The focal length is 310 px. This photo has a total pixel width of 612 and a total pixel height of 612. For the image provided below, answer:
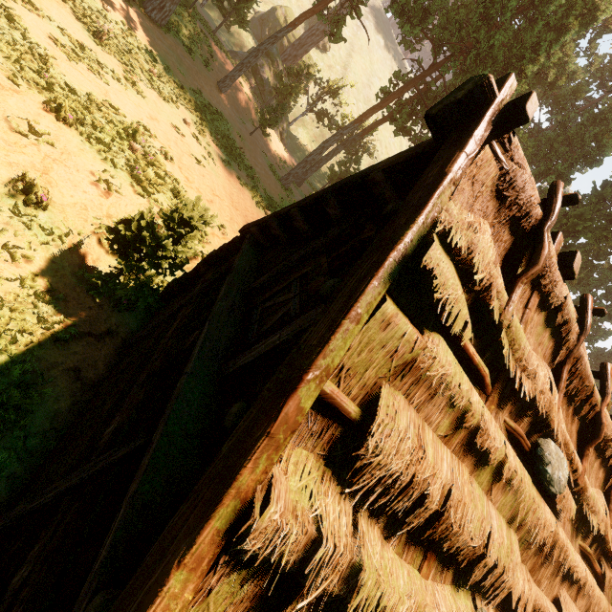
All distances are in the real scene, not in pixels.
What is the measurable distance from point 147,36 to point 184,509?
23.2 metres

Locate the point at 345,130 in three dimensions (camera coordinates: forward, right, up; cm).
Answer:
(2519, 327, 1444)

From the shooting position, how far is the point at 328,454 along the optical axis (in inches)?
80.0

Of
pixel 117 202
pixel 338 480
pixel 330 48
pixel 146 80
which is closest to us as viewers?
pixel 338 480

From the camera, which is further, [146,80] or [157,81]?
[157,81]

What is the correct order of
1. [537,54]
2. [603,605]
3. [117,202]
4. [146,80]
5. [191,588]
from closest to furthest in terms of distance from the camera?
[191,588]
[603,605]
[117,202]
[146,80]
[537,54]

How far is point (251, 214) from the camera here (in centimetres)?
1861

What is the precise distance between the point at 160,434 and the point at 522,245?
4.26 meters

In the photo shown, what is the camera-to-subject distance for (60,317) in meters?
6.25

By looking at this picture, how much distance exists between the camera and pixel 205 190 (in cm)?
1332

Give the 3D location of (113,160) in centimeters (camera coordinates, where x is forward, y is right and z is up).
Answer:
(866, -546, 413)

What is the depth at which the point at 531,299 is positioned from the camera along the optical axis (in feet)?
12.1

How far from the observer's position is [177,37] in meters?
19.4

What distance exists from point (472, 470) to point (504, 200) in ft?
9.05

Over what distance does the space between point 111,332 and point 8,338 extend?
2.03 m

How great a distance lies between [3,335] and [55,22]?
12.4m

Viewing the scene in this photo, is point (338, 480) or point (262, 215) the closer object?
point (338, 480)

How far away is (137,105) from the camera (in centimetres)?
1244

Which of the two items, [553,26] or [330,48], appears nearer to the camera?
[553,26]

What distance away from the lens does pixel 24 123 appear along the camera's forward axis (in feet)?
22.9

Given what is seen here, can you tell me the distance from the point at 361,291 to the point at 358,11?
27963mm

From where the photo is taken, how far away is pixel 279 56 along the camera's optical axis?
31938 mm

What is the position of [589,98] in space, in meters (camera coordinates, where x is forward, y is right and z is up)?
(39.88, 36.95, 27.10)
